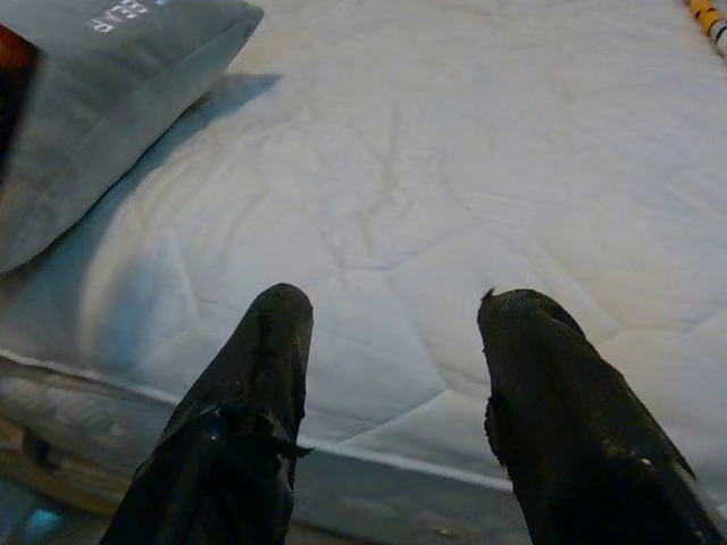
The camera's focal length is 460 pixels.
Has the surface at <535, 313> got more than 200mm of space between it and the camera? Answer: nope
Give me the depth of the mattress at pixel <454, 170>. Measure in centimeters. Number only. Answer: 40.7
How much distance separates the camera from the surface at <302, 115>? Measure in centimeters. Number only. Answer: 50.0
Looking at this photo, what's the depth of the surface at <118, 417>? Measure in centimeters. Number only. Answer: 40.8
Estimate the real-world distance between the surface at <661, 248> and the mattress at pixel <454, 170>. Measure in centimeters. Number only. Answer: 17.0
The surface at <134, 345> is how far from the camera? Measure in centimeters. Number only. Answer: 36.4
